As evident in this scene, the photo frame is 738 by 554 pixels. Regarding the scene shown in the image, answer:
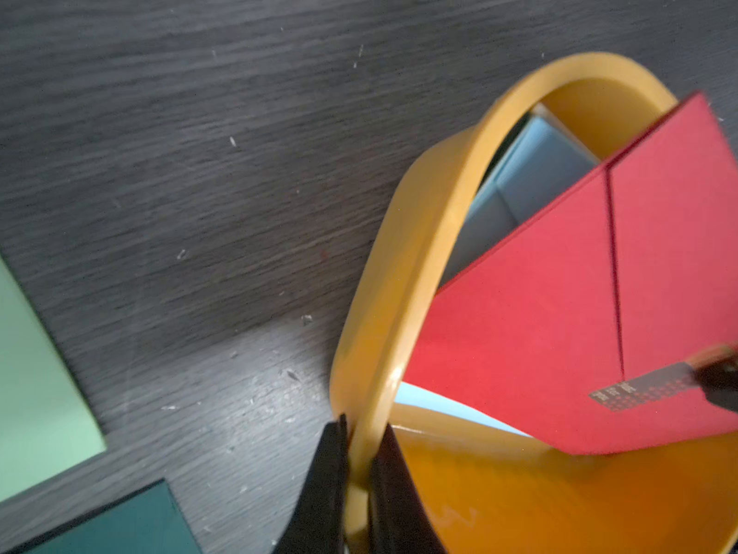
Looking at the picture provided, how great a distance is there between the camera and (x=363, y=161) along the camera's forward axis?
0.414 feet

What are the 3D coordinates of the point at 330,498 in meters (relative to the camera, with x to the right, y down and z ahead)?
(-0.008, 0.043, 0.065)

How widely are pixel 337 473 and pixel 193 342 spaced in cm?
7.6

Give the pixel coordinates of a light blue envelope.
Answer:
[528, 183]

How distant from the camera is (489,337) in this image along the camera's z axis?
4.38 inches

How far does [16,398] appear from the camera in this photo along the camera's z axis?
94mm

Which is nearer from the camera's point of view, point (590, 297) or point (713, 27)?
point (590, 297)

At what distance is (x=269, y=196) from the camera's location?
11.4 centimetres

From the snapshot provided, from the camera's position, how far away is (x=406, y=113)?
0.424 feet

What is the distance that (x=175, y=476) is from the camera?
12.1 cm

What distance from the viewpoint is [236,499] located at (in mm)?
133

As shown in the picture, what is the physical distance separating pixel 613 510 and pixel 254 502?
0.182 meters

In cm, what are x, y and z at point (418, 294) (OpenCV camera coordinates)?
(1.1, 0.3, 6.9)

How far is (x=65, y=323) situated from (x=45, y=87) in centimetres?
6.8

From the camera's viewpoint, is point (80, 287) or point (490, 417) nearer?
point (80, 287)

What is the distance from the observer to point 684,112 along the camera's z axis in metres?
0.064

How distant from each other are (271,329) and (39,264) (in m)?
0.076

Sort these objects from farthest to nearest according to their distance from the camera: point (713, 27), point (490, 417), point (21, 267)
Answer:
point (713, 27)
point (490, 417)
point (21, 267)
